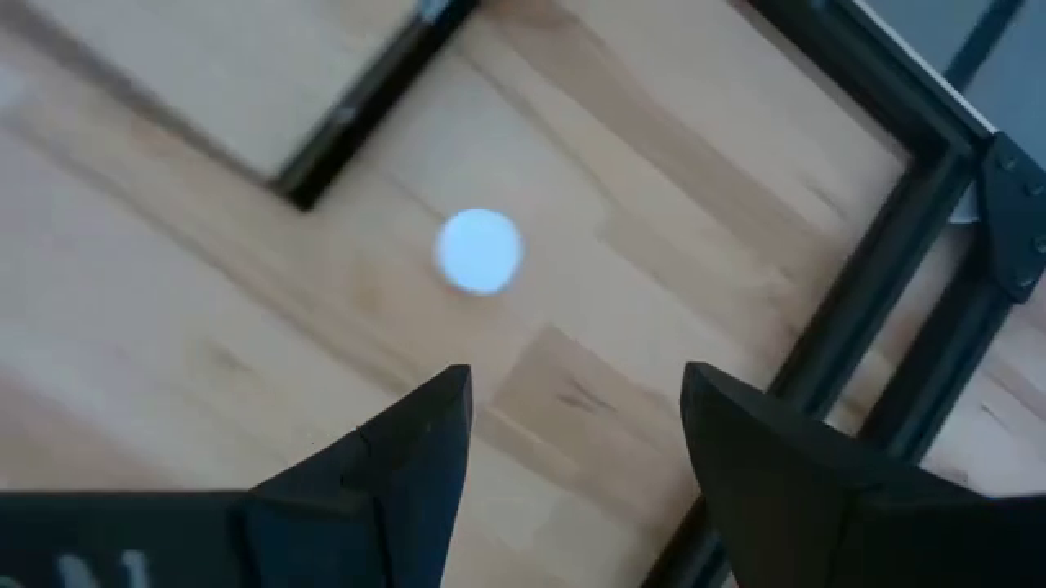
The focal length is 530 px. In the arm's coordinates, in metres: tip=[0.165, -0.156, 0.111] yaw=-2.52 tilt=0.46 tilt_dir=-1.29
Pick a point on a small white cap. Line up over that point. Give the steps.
Small white cap: at (478, 242)
Going straight down, the gripper lands at: (509, 359)
Gap right in the image ≈ -0.017 m
Gap up in the image ≈ 0.041 m
Image right, in the arm's axes = (cos(yaw), sin(yaw)) = (cos(-2.52), sin(-2.52)) = (-0.813, -0.582)
Image up, in the arm's axes = (-sin(yaw), cos(yaw)) = (0.582, -0.813)
Move = gap right × image right + gap up × image up = -0.017 × (-0.813, -0.582) + 0.041 × (0.582, -0.813) = (0.038, -0.023) m
Goal = tip + move = (0.165, -0.156) + (0.038, -0.023) = (0.203, -0.179) m
Distance to move = √(0.038² + (-0.023)²) = 0.044 m
Already lined up (within 0.02 m)? 0.044 ≥ 0.02, so no
